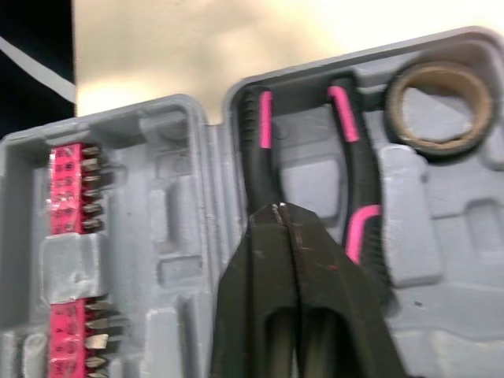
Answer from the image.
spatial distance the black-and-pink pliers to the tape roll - 3.2 inches.
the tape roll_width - 1.1 inches.
